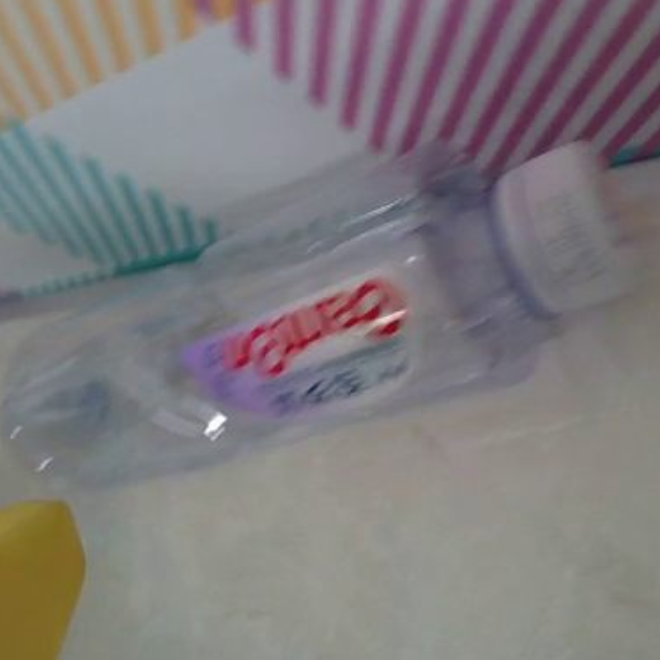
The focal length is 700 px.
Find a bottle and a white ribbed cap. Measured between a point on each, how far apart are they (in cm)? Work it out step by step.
Bottle: at (376, 287), depth ≈ 13.4 cm
White ribbed cap: at (560, 234), depth ≈ 13.2 cm
Difference in the image plane ≈ 3.6 cm
Depth difference = 13.4 - 13.2 = 0.2 cm
Distance = sqrt(difference in the image plane^2 + depth difference^2) = sqrt(3.6^2 + 0.2^2) = 3.6 cm
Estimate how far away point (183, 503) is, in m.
0.222
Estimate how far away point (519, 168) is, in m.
0.139
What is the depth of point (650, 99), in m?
0.163
